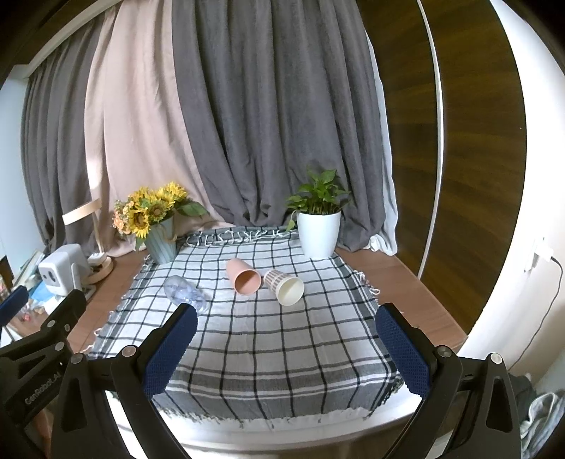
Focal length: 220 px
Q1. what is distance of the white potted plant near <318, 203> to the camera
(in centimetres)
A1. 66.3 centimetres

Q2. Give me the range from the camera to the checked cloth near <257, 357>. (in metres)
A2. 0.376 metres

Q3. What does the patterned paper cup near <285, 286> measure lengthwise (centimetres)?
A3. 9.9 centimetres

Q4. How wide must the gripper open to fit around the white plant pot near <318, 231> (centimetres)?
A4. 12.3 centimetres

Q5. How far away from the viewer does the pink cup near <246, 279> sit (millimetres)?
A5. 574 millimetres

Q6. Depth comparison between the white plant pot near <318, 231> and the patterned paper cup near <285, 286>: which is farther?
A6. the white plant pot

